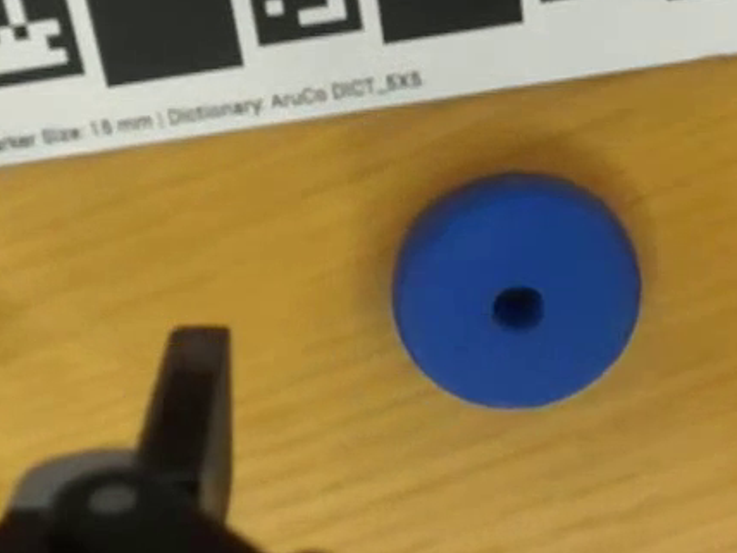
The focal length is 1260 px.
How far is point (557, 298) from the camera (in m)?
0.190
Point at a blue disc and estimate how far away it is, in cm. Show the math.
Location: (515, 288)
Edges: (393, 292), (639, 292)
Size in pixels = 639 - 393 = 246 px
Physical size ≈ 3.7 cm
Depth = focal length × physical size / size in pixels = 1260 × 3.7 / 246 = 19.0 cm
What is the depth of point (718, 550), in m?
0.220
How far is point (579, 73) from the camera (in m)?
0.181
